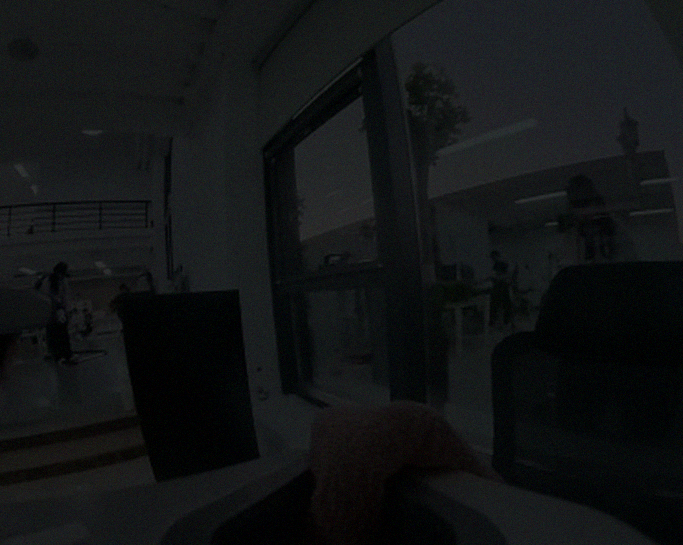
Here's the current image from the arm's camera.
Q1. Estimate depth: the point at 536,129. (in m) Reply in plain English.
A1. Approximately 0.607 m.

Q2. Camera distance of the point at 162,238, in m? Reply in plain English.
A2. 5.976 m or so.

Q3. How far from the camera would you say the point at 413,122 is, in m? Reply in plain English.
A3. Approximately 0.929 m.

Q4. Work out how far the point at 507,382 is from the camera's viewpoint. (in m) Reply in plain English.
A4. Somewhere near 0.463 m.

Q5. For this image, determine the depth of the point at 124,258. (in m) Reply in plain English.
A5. The depth is 5.990 m.

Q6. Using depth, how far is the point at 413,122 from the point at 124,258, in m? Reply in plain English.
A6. Somewhere around 7.576 m.

